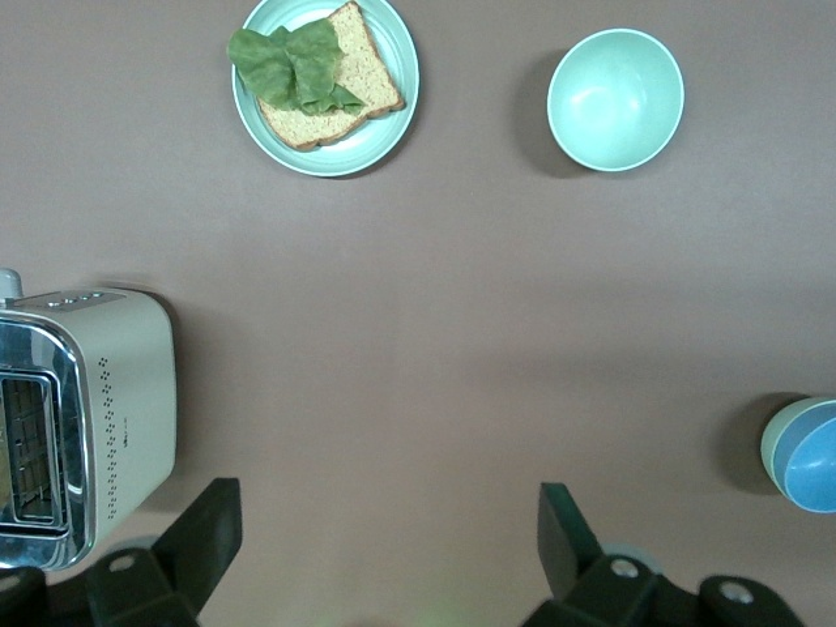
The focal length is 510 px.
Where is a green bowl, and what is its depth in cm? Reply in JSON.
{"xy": [617, 90], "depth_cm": 53.6}
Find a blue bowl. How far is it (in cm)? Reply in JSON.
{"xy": [800, 436], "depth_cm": 53.9}
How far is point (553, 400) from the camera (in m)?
0.617
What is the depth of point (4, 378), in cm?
44.2
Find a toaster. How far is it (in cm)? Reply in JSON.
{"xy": [88, 395], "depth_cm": 45.3}
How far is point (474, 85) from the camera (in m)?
0.552
